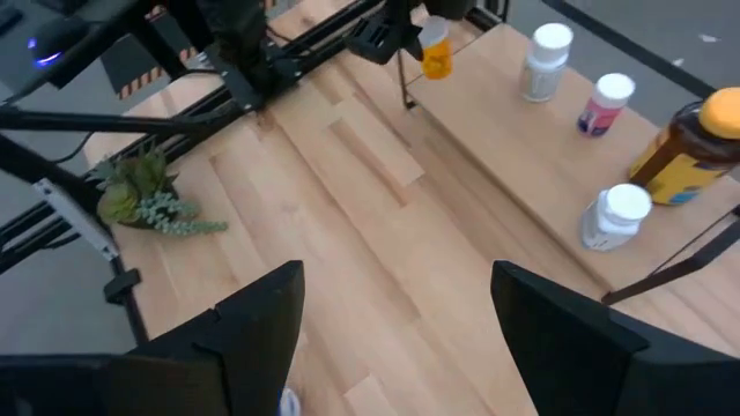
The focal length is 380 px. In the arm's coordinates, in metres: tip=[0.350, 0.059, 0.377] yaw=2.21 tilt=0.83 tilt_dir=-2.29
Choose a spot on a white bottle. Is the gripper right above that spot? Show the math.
White bottle: pixel (615, 214)
Spot straight below the gripper: (447, 363)
Error right in the picture ~ 0.176 m
Error up in the picture ~ 0.125 m
Picture right, in the arm's axes = (cos(yaw), sin(yaw)) = (cos(2.21), sin(2.21)) = (-0.597, 0.803)
Picture up, in the arm's axes = (-sin(yaw), cos(yaw)) = (-0.803, -0.597)
Move = error right * picture right + error up * picture up = 0.176 * (-0.597, 0.803) + 0.125 * (-0.803, -0.597) = (-0.205, 0.067) m
New position = tip + move = (0.350, 0.059) + (-0.205, 0.067) = (0.145, 0.126) m
Distance to move = sqrt((-0.205)**2 + 0.067**2) = 0.216 m
Lined up (within 0.02 m)? 0.216 >= 0.02, so no
